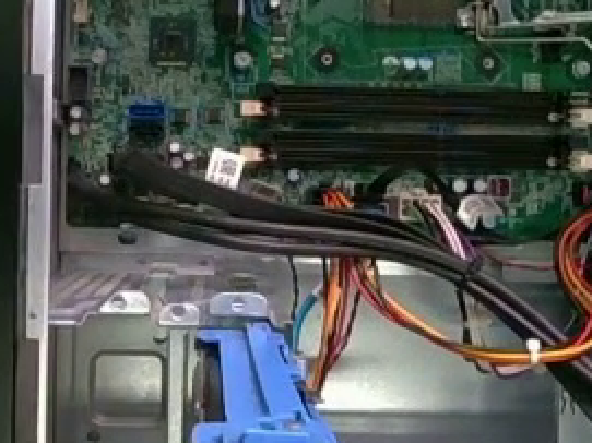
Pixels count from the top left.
**I'd like to know which is nearer the camera: the surface at column 40, row 356 or the surface at column 178, row 212. Answer in a sentence.**
That would be the surface at column 40, row 356.

**From this vantage point, how far off is the surface at column 258, row 249 in inches? Roughly is fine. Tell me briefly.**
Depth: 13 in.

**I need to know: is the surface at column 127, row 132 over 25 in from the camera?**
no

**What is the true 3D distance from the surface at column 361, row 339 to the surface at column 258, row 249 in inches? Roughly is fine. Tell me briefly.**
Around 5 in.

